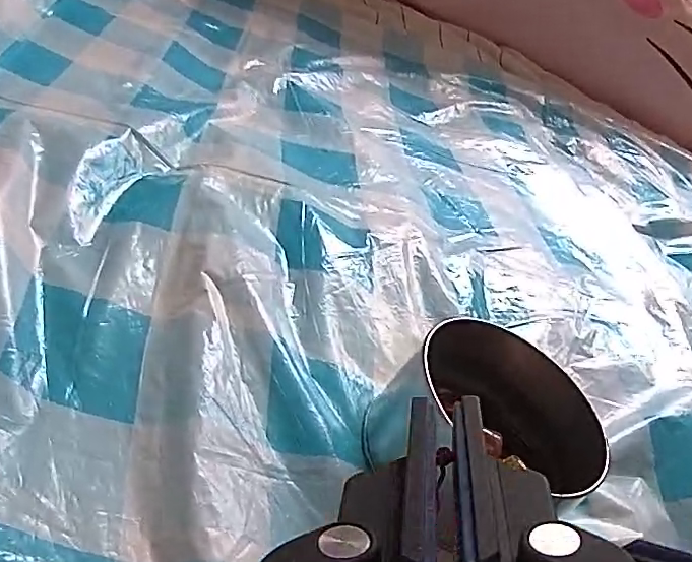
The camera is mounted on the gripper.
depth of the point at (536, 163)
Depth: 61.3 centimeters.
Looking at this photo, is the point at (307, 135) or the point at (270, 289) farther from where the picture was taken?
Looks like the point at (307, 135).
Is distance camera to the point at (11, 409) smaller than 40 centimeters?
Yes
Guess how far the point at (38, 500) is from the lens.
Estimated at 17.2 centimeters.
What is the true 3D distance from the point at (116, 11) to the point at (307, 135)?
Roughly 21.1 centimeters in a straight line.
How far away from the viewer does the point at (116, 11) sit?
Depth: 48.1 centimeters.
